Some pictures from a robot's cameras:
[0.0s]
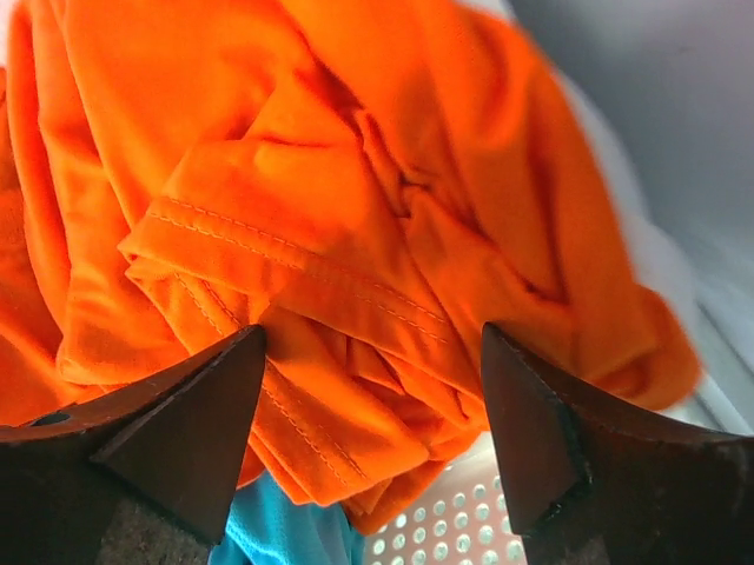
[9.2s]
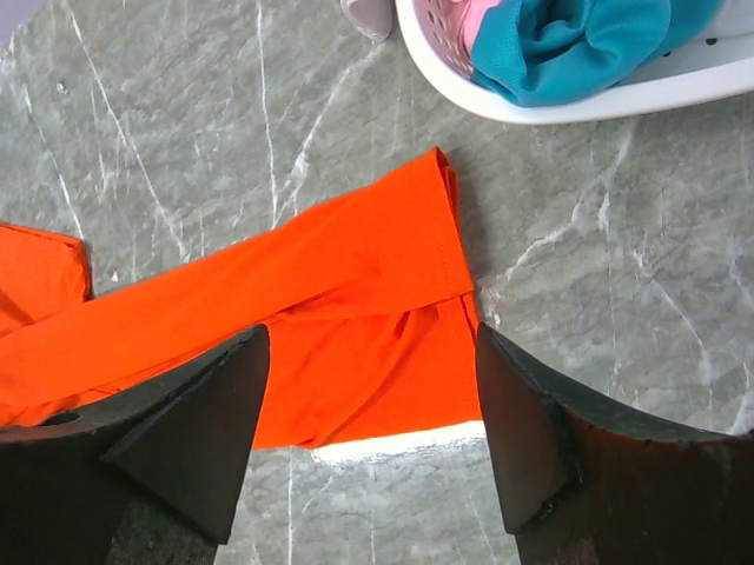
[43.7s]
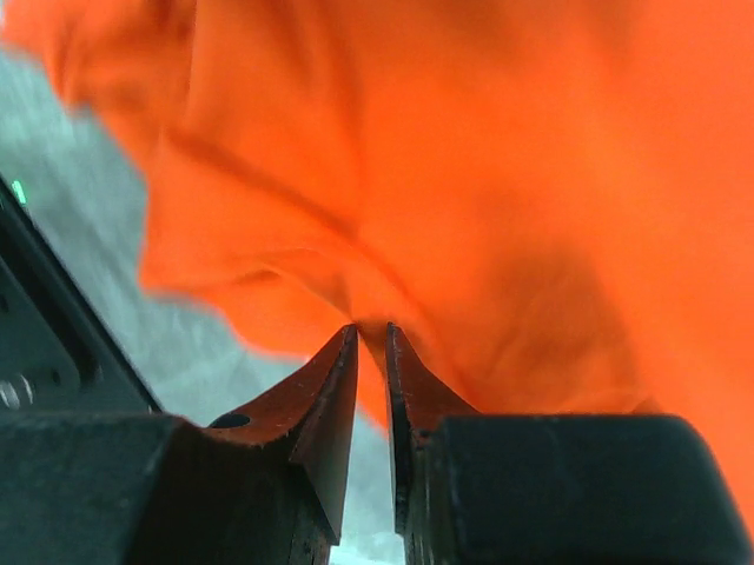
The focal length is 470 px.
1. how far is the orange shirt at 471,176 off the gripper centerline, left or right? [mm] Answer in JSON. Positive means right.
{"right_mm": 30}
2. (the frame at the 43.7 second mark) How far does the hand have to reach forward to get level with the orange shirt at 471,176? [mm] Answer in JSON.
{"answer_mm": 30}
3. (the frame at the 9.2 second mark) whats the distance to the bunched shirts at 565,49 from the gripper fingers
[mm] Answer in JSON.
{"answer_mm": 162}
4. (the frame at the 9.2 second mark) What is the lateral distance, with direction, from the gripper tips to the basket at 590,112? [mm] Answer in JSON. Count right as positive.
{"right_mm": 91}
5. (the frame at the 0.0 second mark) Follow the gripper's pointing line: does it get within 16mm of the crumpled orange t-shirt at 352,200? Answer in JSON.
{"answer": false}
